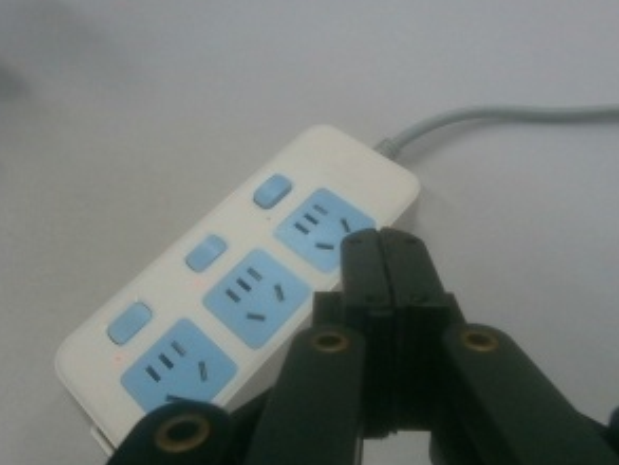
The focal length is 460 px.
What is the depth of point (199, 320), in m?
0.187
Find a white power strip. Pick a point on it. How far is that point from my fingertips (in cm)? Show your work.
Where the fingertips would meet: pixel (373, 261), depth ≈ 11.2 cm
White power strip: pixel (184, 339), depth ≈ 18.3 cm
Forward = object depth - fingertip depth = 18.3 - 11.2 = 7.1 cm
Right of the fingertips ≈ -7.0 cm
Down from the fingertips ≈ 3.5 cm
Total distance = √(forward² + right² + down²) = √(7.1² + (-7.0)² + 3.5²) = 10.6 cm
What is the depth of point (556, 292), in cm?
21.7
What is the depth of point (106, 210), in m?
0.256
